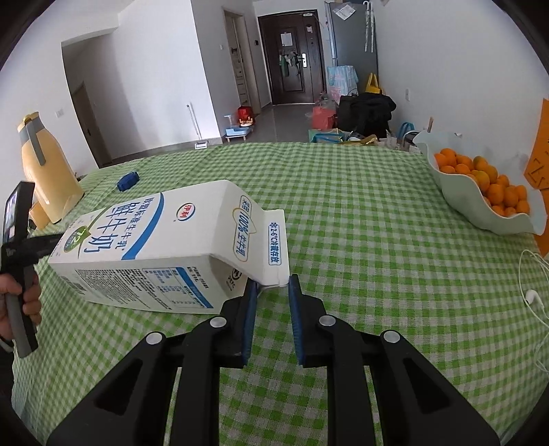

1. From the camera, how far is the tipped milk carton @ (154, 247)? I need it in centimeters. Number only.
10.4
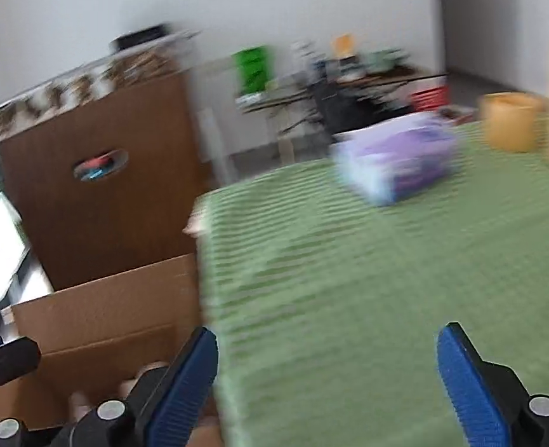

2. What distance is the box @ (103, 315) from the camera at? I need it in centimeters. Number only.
48.0
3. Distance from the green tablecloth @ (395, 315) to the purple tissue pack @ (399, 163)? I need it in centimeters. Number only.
20.3
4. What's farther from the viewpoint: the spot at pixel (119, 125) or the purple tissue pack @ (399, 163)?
spot at pixel (119, 125)
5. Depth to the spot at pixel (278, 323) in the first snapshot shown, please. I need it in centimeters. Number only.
14.0
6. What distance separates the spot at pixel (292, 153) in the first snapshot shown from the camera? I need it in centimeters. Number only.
32.6
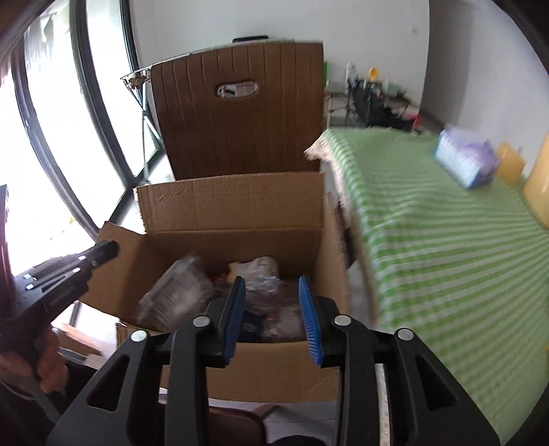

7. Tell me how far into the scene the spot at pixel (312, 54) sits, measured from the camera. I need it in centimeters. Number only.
33.3
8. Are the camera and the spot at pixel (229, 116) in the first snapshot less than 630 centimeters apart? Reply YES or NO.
YES
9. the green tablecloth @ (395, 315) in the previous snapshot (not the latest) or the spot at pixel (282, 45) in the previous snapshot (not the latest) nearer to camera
green tablecloth @ (395, 315) in the previous snapshot (not the latest)
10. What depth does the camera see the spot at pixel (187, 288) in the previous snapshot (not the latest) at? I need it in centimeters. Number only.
48.6
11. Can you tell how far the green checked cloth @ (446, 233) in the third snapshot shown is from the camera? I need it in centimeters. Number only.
18.0
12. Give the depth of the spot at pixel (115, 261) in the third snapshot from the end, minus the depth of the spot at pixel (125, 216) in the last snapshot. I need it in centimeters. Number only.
-126.3
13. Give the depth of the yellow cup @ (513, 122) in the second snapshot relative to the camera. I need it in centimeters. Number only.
51.0
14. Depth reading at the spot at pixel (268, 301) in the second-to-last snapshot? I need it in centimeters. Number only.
36.9
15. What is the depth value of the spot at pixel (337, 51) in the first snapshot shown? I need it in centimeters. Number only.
177.2
